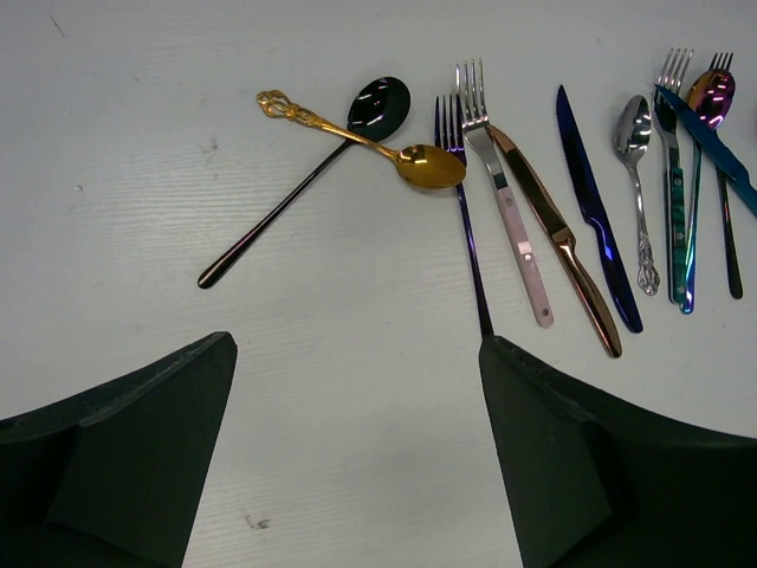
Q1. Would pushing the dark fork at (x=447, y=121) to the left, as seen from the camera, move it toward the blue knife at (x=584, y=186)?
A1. no

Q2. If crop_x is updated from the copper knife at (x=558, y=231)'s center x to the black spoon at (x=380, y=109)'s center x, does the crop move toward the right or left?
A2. left

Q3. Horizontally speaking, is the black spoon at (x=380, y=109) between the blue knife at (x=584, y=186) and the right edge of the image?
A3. no

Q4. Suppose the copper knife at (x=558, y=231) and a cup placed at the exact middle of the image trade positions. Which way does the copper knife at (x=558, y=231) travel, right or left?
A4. left

